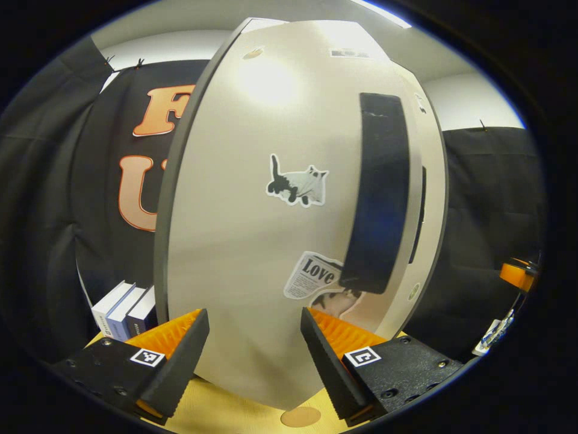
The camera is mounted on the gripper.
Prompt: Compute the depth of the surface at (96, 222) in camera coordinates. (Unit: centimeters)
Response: 47.5 centimeters

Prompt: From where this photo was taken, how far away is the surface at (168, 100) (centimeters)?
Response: 55.1 centimeters

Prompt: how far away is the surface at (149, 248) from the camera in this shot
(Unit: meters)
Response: 0.576 meters

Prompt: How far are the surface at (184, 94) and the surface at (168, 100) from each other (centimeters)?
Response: 7.5 centimeters

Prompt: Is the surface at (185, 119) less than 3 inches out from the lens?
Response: no

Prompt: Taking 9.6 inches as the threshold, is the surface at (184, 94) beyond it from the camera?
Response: yes

